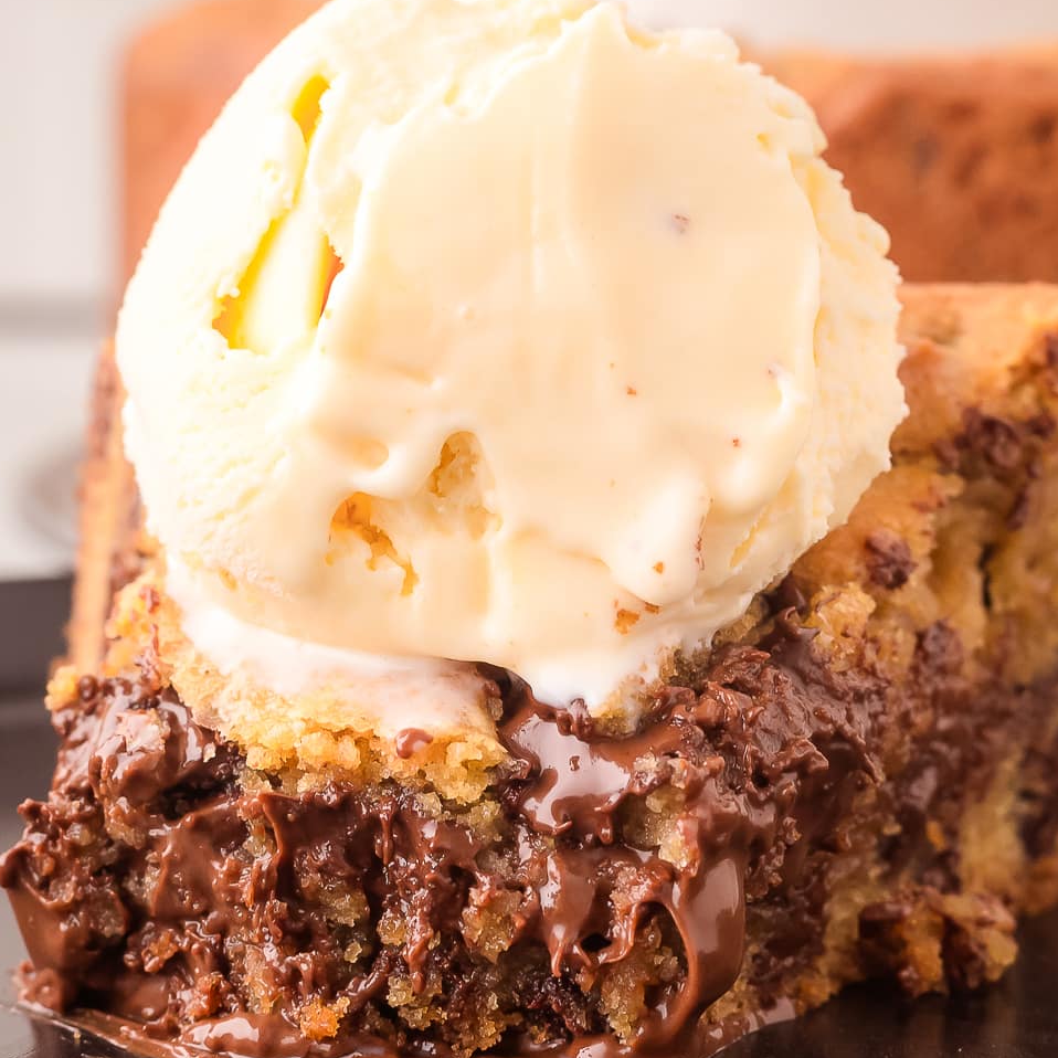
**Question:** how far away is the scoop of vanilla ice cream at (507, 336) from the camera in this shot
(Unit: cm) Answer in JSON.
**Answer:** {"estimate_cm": 26}

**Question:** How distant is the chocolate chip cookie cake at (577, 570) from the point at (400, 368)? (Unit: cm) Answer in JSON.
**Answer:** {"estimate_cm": 2}

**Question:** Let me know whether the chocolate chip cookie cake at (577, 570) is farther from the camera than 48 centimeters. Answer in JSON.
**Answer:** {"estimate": false}

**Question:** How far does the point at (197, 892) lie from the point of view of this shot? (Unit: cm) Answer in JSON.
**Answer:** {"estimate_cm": 27}

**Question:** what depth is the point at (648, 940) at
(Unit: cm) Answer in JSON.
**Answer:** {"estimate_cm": 26}

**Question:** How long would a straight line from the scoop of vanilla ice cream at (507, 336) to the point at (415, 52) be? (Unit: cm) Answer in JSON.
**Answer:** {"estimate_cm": 3}

